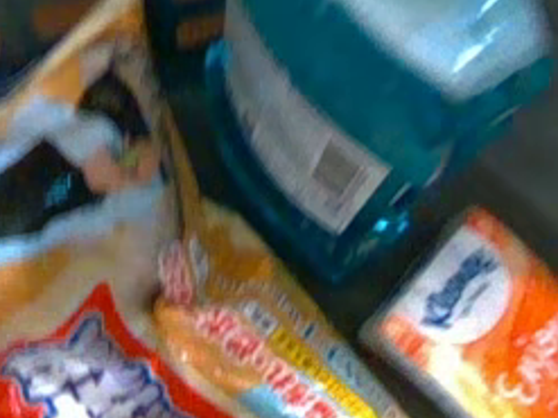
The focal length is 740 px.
Of point (416, 125) and point (105, 195), the one nearer the lens is point (416, 125).
The distance separating point (105, 195) and point (62, 260) is roughly 0.7 inches.
Looking through the camera, point (84, 150) is about 6.8 inches away.
Going straight from point (439, 403) to point (416, 125) covers 4.6 inches.
Point (308, 310) appears at a camera distance of 7.9 inches.
The z-distance from the camera to point (62, 260) is 6.8 inches.
The distance from the camera to point (439, 403) minus the distance to point (116, 222) comes out to 1.5 inches.
